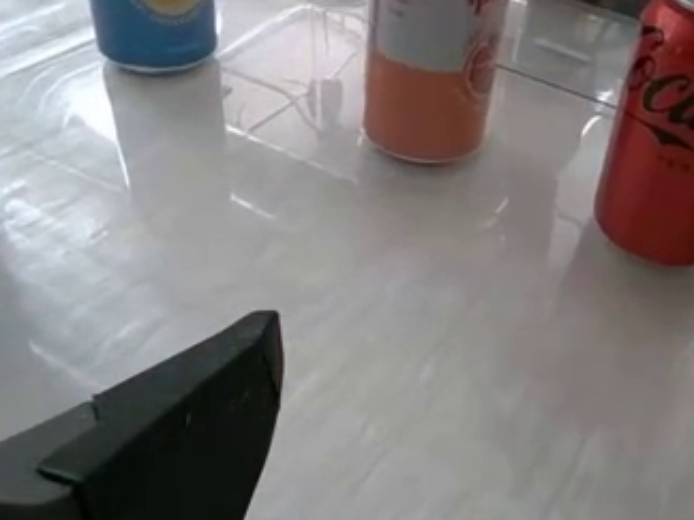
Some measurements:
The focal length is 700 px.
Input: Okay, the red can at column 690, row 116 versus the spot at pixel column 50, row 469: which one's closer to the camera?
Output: The closer one is the spot at pixel column 50, row 469.
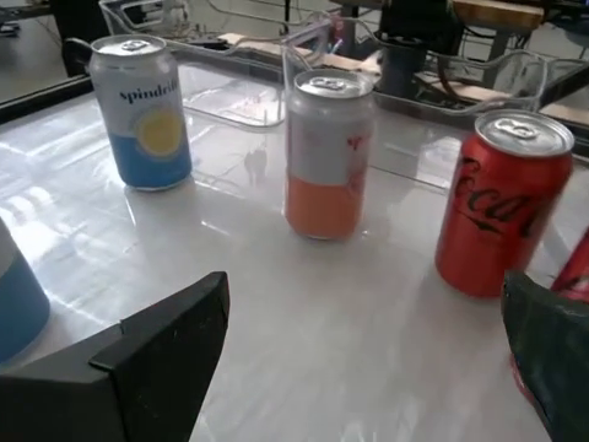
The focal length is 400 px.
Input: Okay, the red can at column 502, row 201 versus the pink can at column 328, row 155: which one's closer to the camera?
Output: The closer one is the red can.
